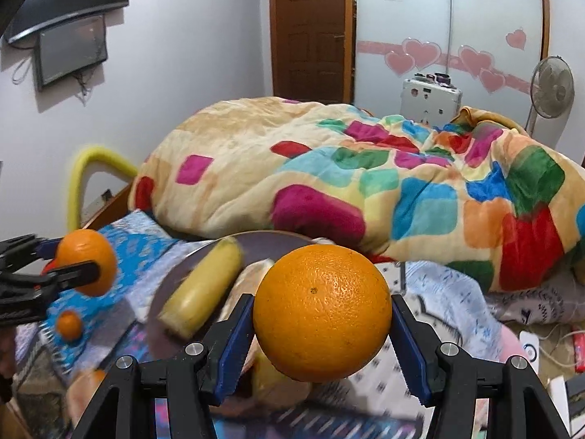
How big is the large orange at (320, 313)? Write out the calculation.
True size: about 5.8 cm
Edges: (253, 313), (391, 313)
Apparent size = 391 - 253 = 138 px
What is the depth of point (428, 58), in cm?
132.5
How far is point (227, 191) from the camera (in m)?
0.465
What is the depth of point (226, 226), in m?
0.428
